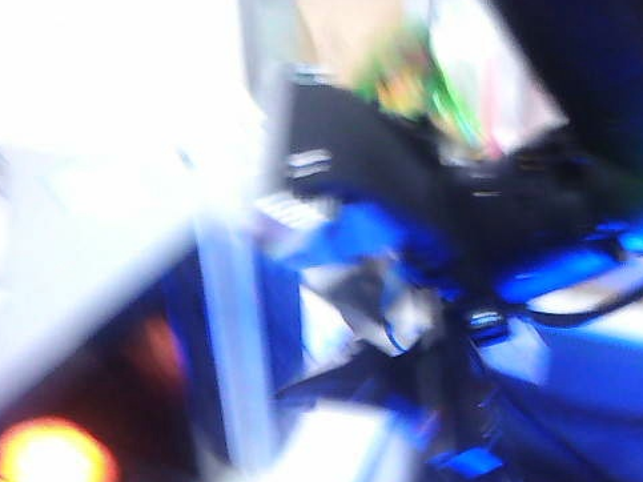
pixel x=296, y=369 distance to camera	481 millimeters.
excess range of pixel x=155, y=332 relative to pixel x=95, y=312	69 millimeters.
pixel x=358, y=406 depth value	201 millimeters.
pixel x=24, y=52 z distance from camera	671 millimeters.
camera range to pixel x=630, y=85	165 millimeters.
